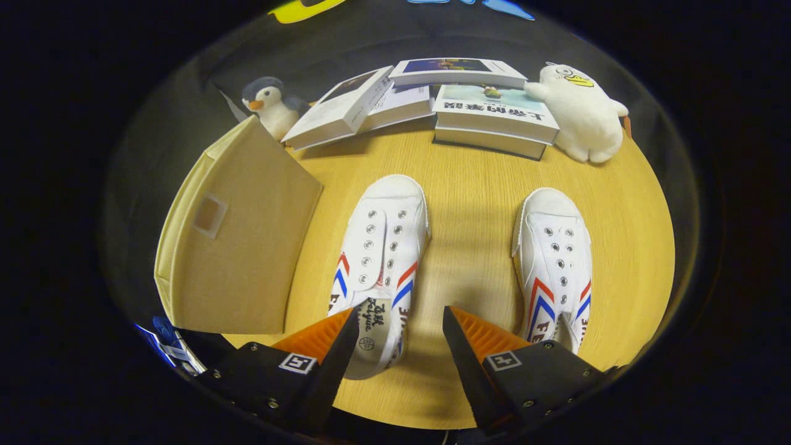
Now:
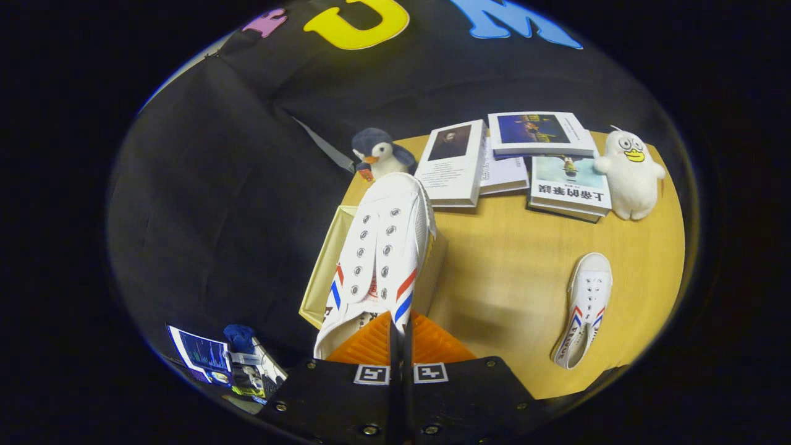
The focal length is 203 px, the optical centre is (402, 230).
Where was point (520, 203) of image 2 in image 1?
[426, 138]
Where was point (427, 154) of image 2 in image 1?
[323, 99]
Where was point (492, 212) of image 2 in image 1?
[386, 149]
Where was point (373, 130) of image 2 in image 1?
[266, 78]
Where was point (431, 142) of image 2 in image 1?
[332, 90]
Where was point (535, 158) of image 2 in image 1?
[445, 86]
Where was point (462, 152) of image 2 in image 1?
[355, 87]
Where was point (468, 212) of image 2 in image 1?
[354, 152]
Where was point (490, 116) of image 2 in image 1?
[402, 62]
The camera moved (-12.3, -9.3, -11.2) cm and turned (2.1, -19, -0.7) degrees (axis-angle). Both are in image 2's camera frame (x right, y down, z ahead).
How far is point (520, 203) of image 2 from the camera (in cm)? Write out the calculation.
Match in image 1: (426, 138)
Lens distortion: too large to triangulate
Depth ≈ 38.7 cm
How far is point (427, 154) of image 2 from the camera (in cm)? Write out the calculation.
Match in image 1: (323, 99)
Lens distortion: too large to triangulate
Depth ≈ 50.5 cm
